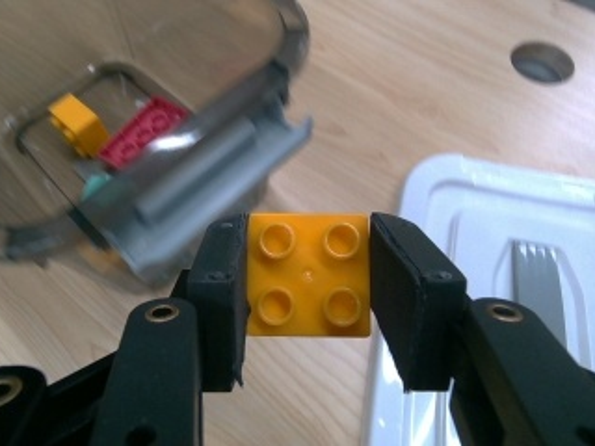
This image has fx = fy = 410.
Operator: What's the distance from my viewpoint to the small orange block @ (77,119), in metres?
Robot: In this image, the depth of the small orange block @ (77,119) is roughly 0.268 m.
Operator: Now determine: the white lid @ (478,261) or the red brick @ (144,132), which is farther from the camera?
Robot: Measured from the camera, the farther of the white lid @ (478,261) and the red brick @ (144,132) is the red brick.
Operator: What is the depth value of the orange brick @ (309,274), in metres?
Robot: The orange brick @ (309,274) is at a depth of 0.098 m.
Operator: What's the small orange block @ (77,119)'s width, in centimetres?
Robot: A gripper closing on the small orange block @ (77,119) needs an opening of about 2.7 cm.
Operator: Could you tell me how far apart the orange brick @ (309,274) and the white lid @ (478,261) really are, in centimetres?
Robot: Between the orange brick @ (309,274) and the white lid @ (478,261), the distance is 18.9 cm.
